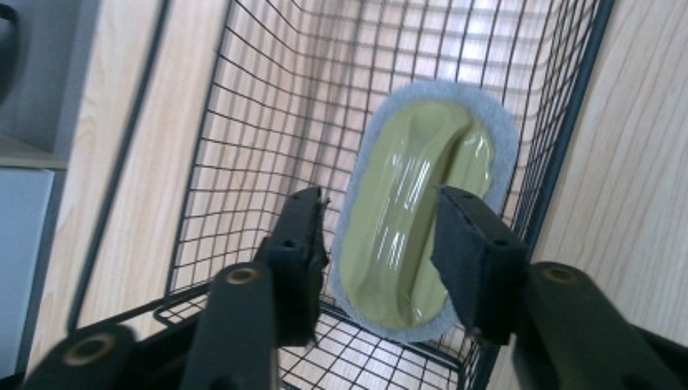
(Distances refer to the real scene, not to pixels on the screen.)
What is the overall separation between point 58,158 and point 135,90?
122.3 cm

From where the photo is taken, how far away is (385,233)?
16.4cm

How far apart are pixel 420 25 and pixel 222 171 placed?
0.530ft

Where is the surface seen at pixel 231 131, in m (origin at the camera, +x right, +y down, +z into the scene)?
(-0.080, -0.045, 0.254)

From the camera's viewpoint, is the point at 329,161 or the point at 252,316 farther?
the point at 329,161

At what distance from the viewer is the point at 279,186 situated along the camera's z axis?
0.241 metres

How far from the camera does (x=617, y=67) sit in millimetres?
173

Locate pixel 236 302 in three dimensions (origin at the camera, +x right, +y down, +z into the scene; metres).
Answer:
(-0.019, 0.019, 0.063)

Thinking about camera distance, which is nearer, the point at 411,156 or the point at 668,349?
the point at 668,349

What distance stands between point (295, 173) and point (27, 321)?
150.6 centimetres

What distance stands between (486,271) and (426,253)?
94mm

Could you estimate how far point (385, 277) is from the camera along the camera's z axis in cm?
16.3

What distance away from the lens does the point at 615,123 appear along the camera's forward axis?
17.4cm

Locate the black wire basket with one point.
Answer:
(241, 97)

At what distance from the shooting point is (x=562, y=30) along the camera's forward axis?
18.3 centimetres

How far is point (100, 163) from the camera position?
0.307 meters

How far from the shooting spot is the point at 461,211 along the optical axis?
90 mm

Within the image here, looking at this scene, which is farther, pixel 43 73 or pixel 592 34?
pixel 43 73
